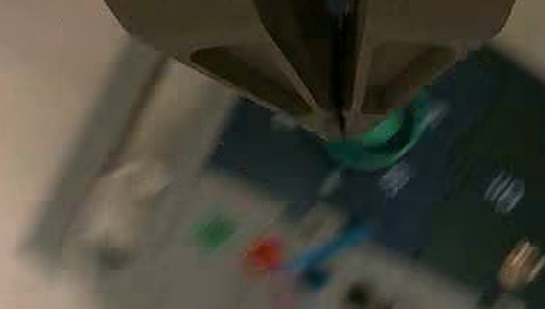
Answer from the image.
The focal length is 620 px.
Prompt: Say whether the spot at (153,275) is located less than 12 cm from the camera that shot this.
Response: no

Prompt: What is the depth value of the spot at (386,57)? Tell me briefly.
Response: Close to 10 cm.

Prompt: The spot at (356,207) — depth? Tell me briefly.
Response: Maybe 29 cm.

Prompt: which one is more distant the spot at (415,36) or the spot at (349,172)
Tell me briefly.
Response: The spot at (349,172) sits farther back.

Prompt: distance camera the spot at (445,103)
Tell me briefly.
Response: Somewhere near 29 cm.

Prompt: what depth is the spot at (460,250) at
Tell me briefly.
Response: Its depth is about 29 cm.

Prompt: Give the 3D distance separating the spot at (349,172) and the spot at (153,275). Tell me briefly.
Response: Best guess: 10 cm.

